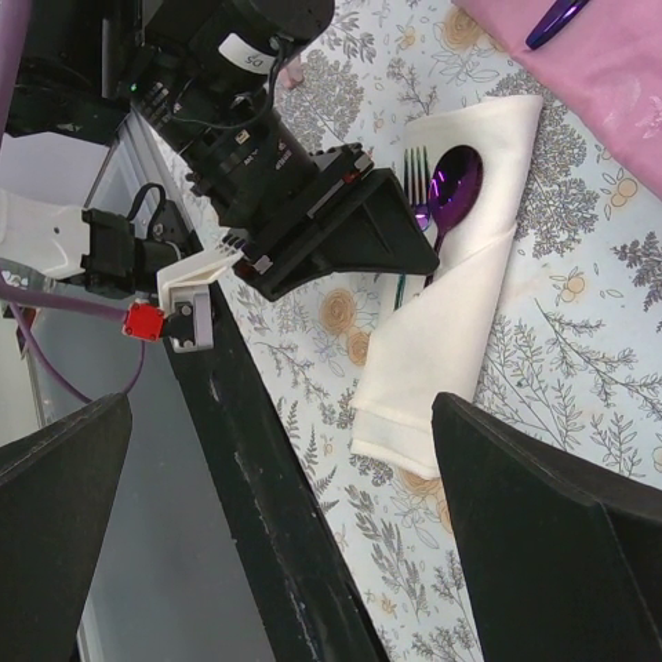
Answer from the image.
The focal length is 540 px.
### lateral delta fingertips to the dark purple knife at (555,21)
16.9 cm to the right

